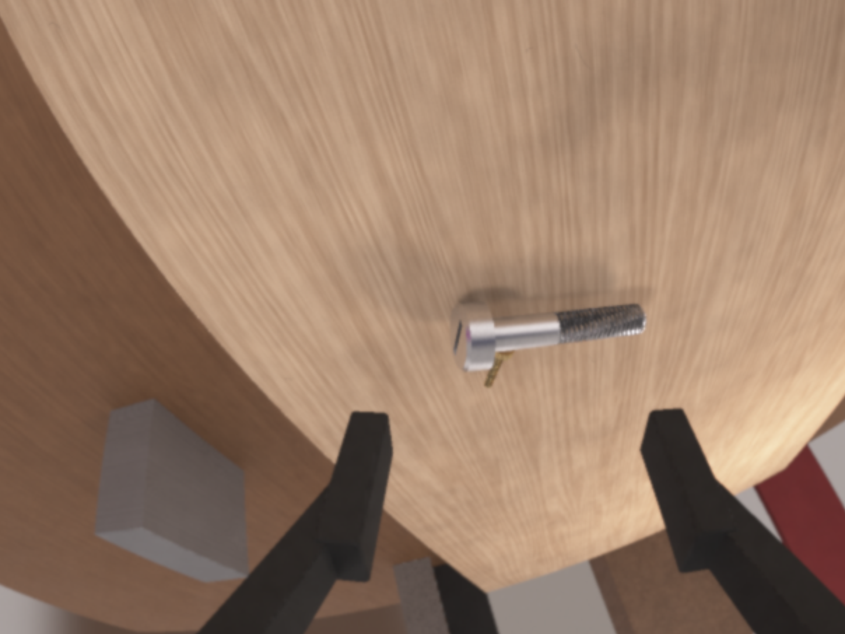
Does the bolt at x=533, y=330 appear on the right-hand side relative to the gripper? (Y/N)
Y
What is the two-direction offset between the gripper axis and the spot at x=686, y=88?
91 millimeters right; 70 millimeters up
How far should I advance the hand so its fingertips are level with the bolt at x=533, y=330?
151 millimeters
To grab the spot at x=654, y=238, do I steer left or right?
right
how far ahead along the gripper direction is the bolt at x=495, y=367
179 millimeters
